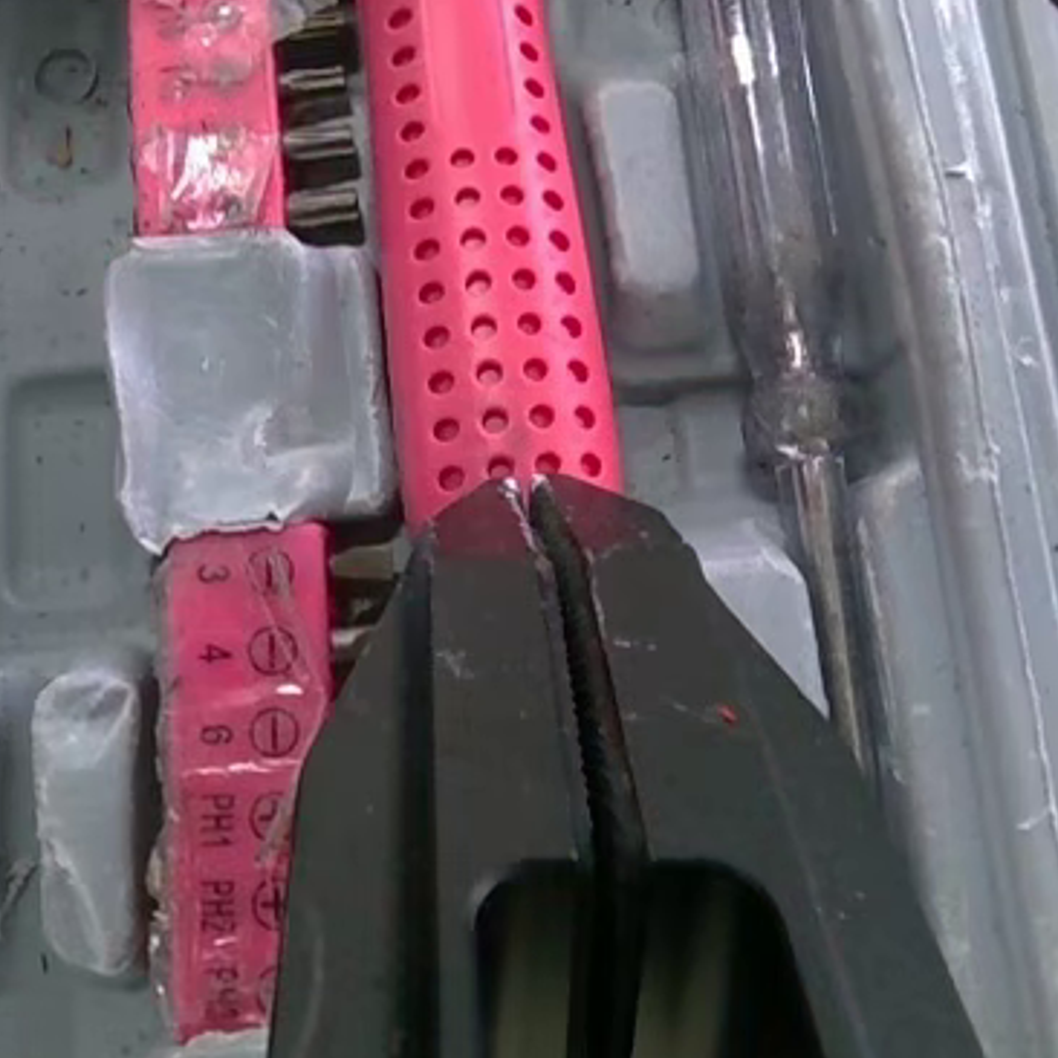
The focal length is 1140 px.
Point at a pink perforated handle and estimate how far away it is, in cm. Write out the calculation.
Location: (475, 192)
Opposite edges: (372, 167), (565, 146)
Size in pixels = sqrt((565 - 372)**2 + (167 - 146)**2) = 194 px
Real size ~ 2.0 cm
Distance from the camera = focal length * real size / size in pixels = 1140 * 2.0 / 194 = 11.8 cm
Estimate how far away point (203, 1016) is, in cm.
10.4
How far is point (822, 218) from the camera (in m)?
0.12
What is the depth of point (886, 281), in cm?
11.2
